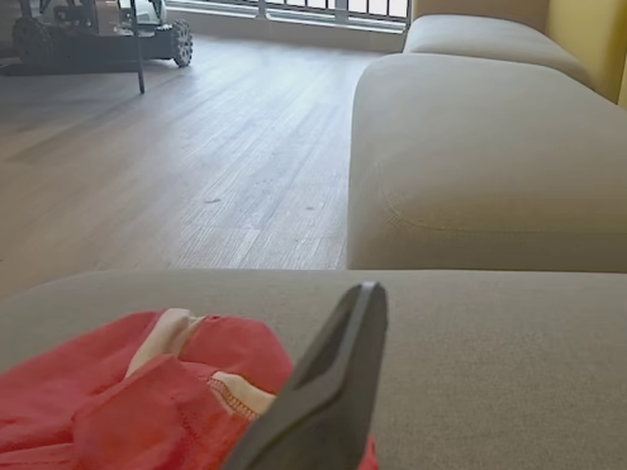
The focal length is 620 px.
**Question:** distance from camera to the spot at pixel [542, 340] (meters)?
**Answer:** 0.380 meters

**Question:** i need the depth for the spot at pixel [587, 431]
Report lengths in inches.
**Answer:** 11.8 inches

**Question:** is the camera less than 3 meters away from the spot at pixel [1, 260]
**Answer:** Yes

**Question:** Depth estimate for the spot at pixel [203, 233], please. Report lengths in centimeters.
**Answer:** 148.0 centimeters

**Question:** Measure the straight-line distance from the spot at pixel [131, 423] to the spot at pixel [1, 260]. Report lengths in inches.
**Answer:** 46.6 inches

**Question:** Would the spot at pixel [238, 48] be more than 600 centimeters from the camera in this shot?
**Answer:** No

